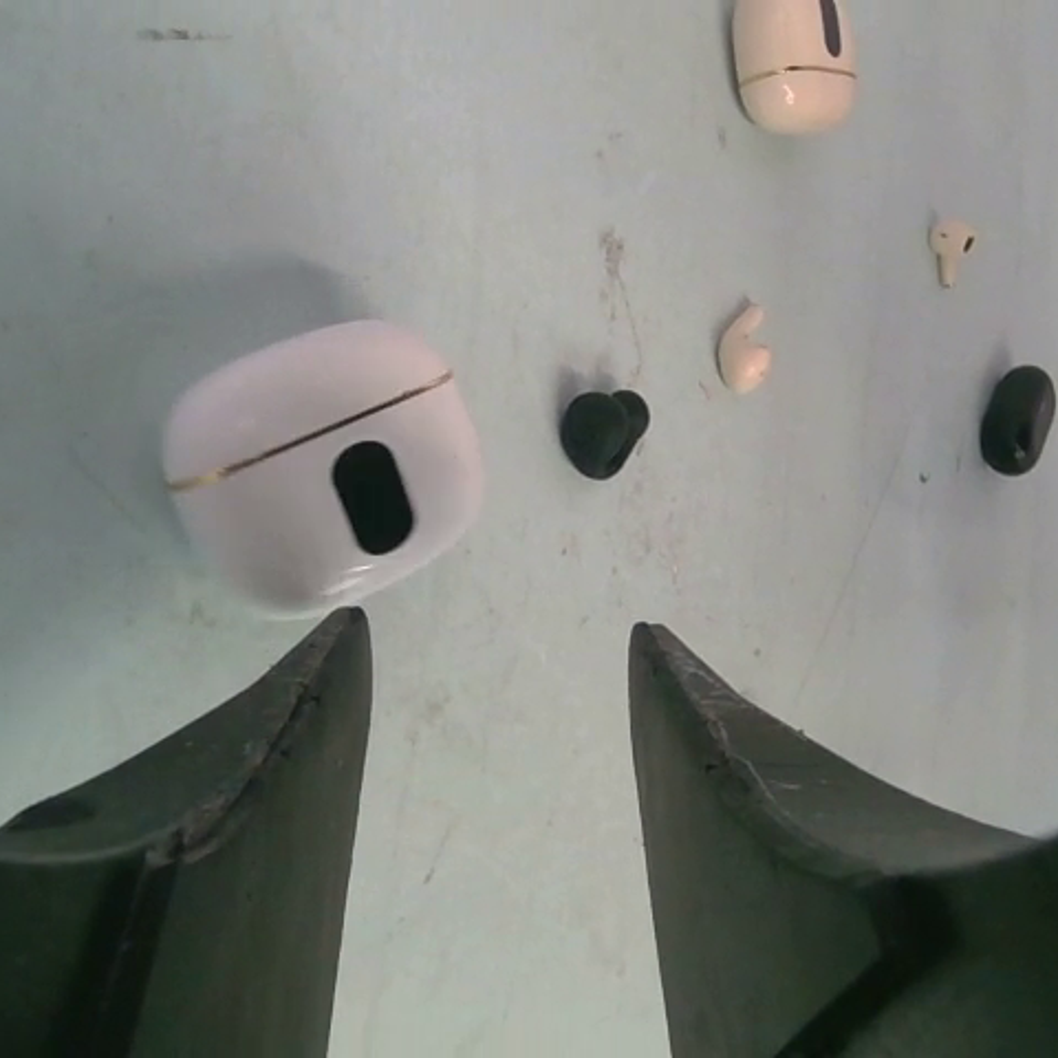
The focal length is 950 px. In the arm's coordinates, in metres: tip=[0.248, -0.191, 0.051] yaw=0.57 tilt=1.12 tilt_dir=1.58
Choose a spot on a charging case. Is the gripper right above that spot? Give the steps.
Charging case: at (322, 446)
Spot straight below the gripper: (314, 620)
Offset right in the picture ≈ -0.016 m
Offset up in the picture ≈ 0.031 m
Picture right, in the arm's axes = (cos(yaw), sin(yaw)) = (cos(0.57), sin(0.57)) = (0.842, 0.540)
Picture up, in the arm's axes = (-sin(yaw), cos(yaw)) = (-0.540, 0.842)
Move = offset right · picture right + offset up · picture up = -0.016 · (0.842, 0.540) + 0.031 · (-0.540, 0.842) = (-0.030, 0.017) m
Goal = tip + move = (0.248, -0.191) + (-0.030, 0.017) = (0.218, -0.174) m
Distance to move = √((-0.030)² + 0.017²) = 0.034 m
Lined up (within 0.02 m)? 0.034 ≥ 0.02, so no
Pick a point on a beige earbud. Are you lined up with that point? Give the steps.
Beige earbud: at (743, 358)
Spot straight below the gripper: (314, 620)
Offset right in the picture ≈ 0.147 m
Offset up in the picture ≈ 0.066 m
Picture right, in the arm's axes = (cos(yaw), sin(yaw)) = (cos(0.57), sin(0.57)) = (0.842, 0.540)
Picture up, in the arm's axes = (-sin(yaw), cos(yaw)) = (-0.540, 0.842)
Move = offset right · picture right + offset up · picture up = 0.147 · (0.842, 0.540) + 0.066 · (-0.540, 0.842) = (0.088, 0.135) m
Goal = tip + move = (0.248, -0.191) + (0.088, 0.135) = (0.336, -0.056) m
Distance to move = √(0.088² + 0.135²) = 0.161 m
Lined up (within 0.02 m)? 0.161 ≥ 0.02, so no
